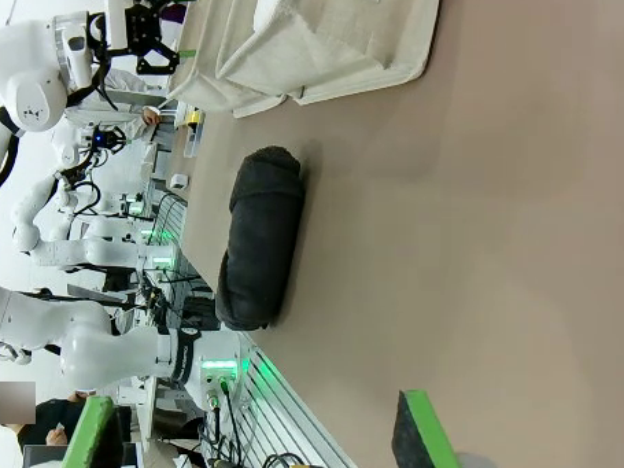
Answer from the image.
Q1. Guess how far point (351,202) is from the lens. Answer in m. Just the number.
A1. 0.473

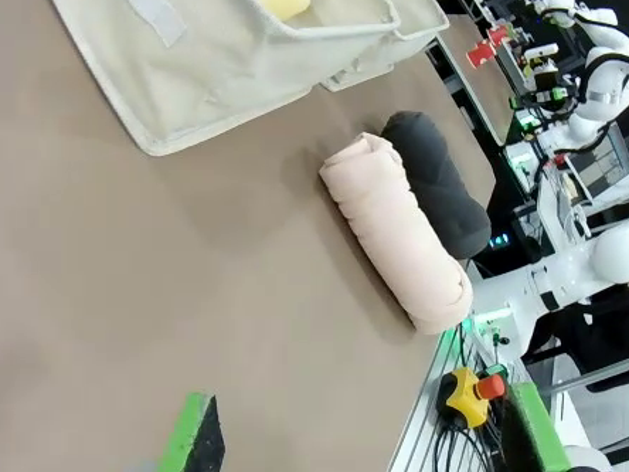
Q2. Guess how far point (305,340) is from the lens. Answer in m. Just the number.
A2. 0.399

